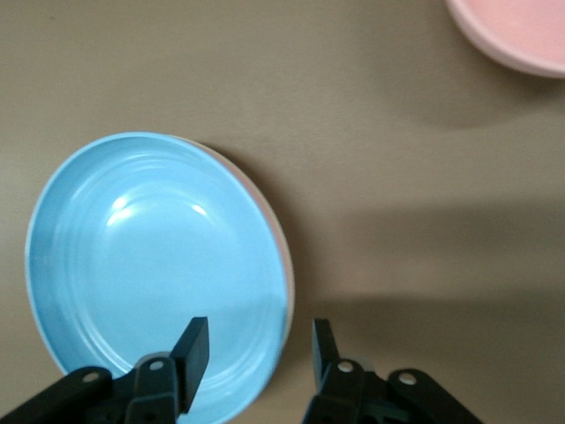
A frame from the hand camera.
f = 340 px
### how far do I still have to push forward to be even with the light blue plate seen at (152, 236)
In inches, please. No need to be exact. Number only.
3

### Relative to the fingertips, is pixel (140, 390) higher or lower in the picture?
lower

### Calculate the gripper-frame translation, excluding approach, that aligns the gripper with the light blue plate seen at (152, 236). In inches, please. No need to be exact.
left: 3, then up: 1

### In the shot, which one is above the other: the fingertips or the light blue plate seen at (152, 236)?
the light blue plate seen at (152, 236)

